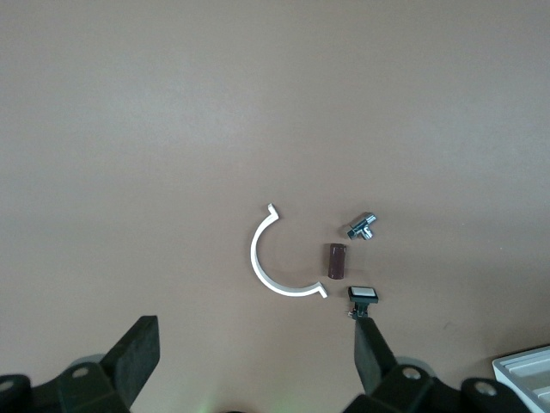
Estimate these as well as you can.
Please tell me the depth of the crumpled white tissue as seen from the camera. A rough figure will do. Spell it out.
not found
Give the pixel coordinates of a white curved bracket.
(256, 265)
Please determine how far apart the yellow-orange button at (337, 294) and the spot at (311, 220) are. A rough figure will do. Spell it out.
not in this picture
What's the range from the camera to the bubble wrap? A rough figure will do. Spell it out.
bubble wrap not found
